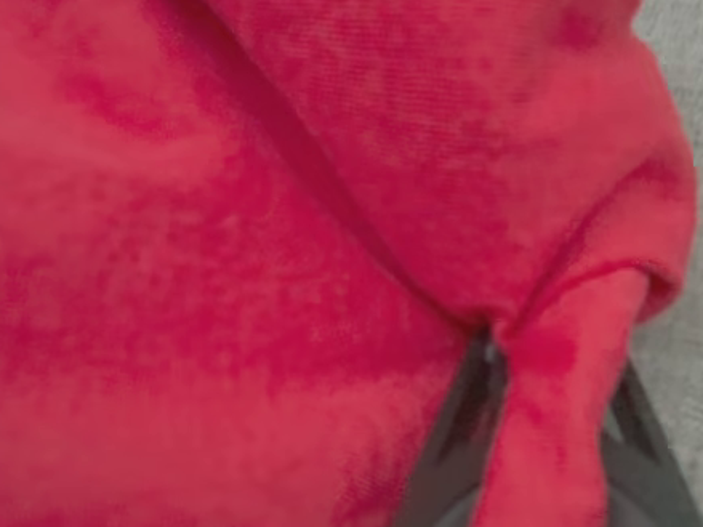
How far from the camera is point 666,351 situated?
0.323ft

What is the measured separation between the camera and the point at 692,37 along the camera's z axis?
131 mm

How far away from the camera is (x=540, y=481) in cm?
7.6

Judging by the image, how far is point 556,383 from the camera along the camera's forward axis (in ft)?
0.278

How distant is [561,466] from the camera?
0.251ft

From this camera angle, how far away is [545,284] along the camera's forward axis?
0.096 metres

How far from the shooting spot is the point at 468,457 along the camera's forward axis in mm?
82
